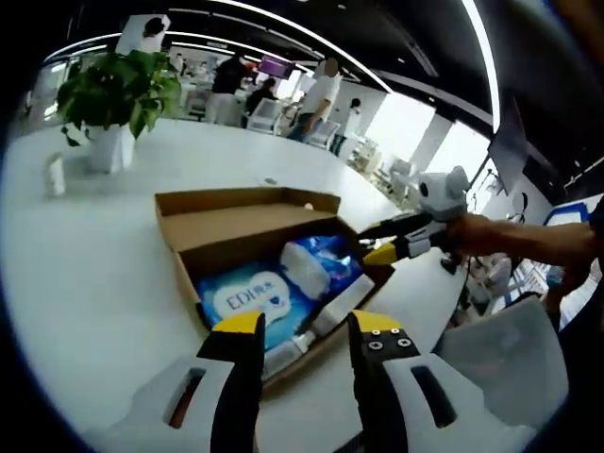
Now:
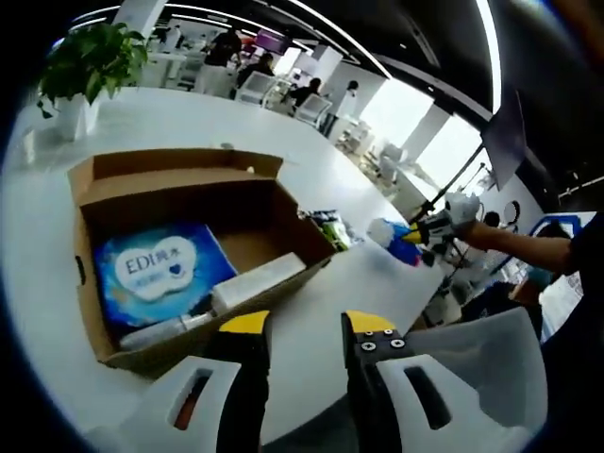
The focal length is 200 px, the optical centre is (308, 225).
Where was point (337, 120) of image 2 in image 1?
[345, 140]
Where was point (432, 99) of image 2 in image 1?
[434, 109]
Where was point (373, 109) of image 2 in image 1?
[377, 124]
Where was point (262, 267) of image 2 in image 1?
[348, 289]
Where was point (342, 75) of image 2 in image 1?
[343, 93]
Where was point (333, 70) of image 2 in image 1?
[335, 89]
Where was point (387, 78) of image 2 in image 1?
[388, 93]
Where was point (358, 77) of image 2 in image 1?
[359, 95]
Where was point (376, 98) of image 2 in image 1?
[379, 114]
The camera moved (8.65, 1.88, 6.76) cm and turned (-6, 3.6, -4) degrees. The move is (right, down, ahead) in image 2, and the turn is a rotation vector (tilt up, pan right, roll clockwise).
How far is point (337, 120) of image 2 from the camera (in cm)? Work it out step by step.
In image 1: (345, 140)
Lens distortion: too large to triangulate
Estimated depth ≈ 354.1 cm
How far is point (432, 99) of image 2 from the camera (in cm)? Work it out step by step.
In image 1: (434, 109)
Lens distortion: too large to triangulate
Estimated depth ≈ 359.0 cm
